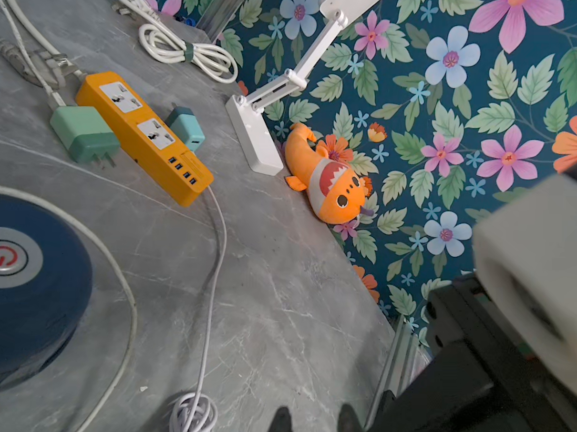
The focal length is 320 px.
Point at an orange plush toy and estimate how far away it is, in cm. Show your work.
Pixel: (333, 186)
Edge pixels: (285, 144), (357, 215)
Size in the image = sqrt((357 - 285)^2 + (215 - 144)^2) = 101 px
Actual size: about 19.6 cm
Depth = focal length * actual size / size in the image = 320 * 19.6 / 101 = 62.1 cm
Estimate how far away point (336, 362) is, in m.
0.478
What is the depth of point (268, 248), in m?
0.484
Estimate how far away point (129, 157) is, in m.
0.370
